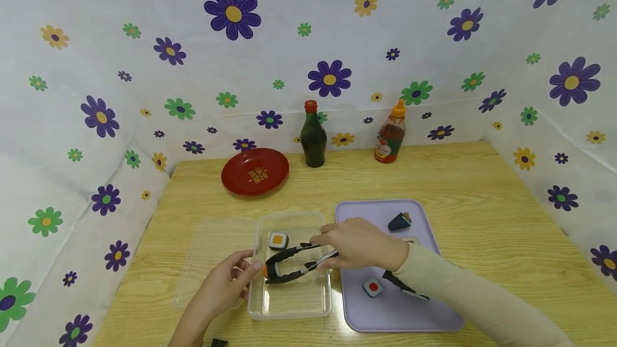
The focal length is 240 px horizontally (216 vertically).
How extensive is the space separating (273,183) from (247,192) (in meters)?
0.08

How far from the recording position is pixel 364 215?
59.1cm

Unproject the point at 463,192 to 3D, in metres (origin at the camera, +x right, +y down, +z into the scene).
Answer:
(0.405, 0.055, 0.616)

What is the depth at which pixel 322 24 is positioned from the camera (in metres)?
0.46

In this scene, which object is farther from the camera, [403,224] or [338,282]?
[403,224]

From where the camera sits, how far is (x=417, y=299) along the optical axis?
455 mm

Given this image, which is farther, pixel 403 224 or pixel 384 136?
pixel 384 136

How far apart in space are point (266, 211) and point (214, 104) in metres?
0.33

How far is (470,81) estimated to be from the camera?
546 mm

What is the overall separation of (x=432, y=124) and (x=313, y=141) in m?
0.34

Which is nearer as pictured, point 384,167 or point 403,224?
point 403,224

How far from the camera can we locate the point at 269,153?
0.73m

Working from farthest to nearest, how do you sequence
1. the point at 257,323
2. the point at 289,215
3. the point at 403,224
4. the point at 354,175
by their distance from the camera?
1. the point at 354,175
2. the point at 289,215
3. the point at 403,224
4. the point at 257,323

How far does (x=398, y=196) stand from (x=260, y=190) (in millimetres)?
379

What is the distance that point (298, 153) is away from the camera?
2.498 feet

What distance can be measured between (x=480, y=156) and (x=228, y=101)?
0.72 meters

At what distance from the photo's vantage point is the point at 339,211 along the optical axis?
60.6 centimetres

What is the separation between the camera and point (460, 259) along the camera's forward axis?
504 millimetres

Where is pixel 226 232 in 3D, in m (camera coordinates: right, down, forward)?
(-0.205, 0.166, 0.599)

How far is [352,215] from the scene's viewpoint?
598mm

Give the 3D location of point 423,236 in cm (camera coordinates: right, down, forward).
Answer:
(25.9, 15.7, 53.0)

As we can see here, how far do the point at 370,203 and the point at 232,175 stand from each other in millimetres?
406

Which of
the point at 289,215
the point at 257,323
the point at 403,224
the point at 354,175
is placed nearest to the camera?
the point at 257,323
